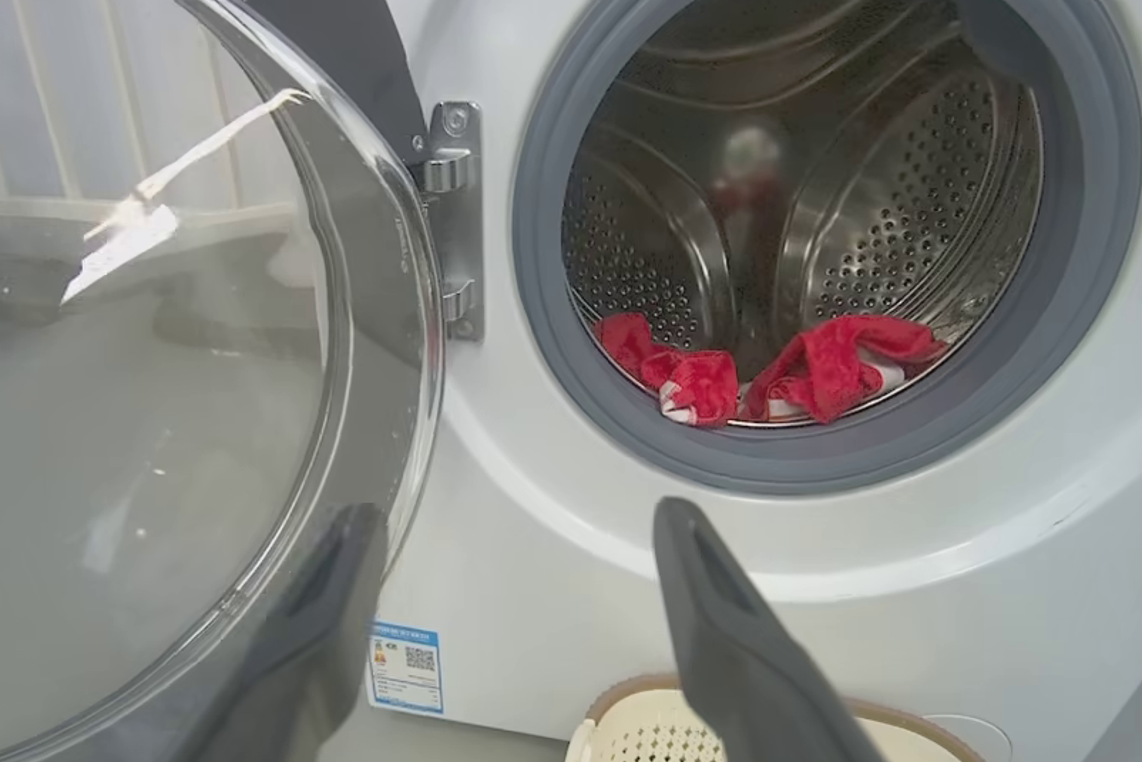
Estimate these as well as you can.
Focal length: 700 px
Q: What's the physical length of the red garment at column 855, row 353, in mm?
A: 139mm
Q: Please tell me the depth of the red garment at column 855, row 353 as seen from the camera. Report lengths in mm.
A: 496mm
Q: Is the red garment at column 855, row 353 more than 100mm in width?
A: Nope
